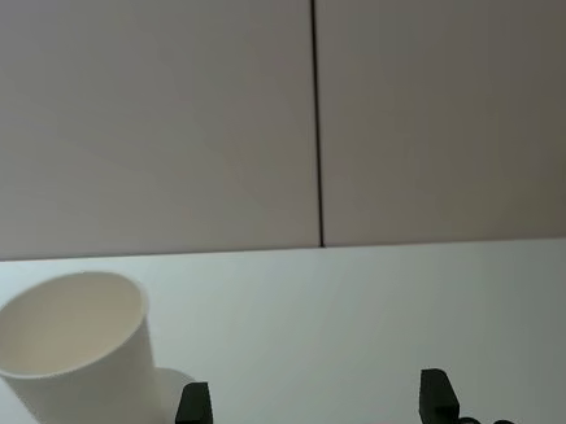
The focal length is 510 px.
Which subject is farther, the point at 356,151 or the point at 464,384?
the point at 356,151

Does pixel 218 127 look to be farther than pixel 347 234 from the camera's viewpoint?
No

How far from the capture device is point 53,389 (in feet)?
0.828

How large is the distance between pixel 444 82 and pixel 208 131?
0.202m

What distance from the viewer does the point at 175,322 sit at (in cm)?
43.3

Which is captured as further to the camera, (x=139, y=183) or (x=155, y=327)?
(x=139, y=183)

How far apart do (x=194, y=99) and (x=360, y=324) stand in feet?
0.763

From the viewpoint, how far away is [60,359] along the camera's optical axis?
0.314m

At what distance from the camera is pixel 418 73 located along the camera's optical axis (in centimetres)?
41.5

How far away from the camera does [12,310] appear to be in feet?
0.960

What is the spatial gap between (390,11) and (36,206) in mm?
362

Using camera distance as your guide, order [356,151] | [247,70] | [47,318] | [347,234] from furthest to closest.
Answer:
[347,234] → [356,151] → [247,70] → [47,318]

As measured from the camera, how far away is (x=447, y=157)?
454 mm

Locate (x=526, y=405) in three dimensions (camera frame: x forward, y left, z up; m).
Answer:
(0.342, -0.171, -0.136)

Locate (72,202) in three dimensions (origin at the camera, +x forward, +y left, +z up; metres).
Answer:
(0.490, 0.198, 0.008)

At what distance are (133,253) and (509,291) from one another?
0.361m

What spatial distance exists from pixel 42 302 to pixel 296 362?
0.608 ft

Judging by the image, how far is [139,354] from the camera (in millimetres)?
280

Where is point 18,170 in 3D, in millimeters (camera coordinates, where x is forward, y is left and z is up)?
(474, 239, 37)

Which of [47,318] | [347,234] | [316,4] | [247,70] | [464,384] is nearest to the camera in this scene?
[47,318]

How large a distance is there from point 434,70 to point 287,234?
201mm

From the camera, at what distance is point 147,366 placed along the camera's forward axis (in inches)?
11.60

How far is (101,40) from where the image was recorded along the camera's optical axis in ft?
1.346
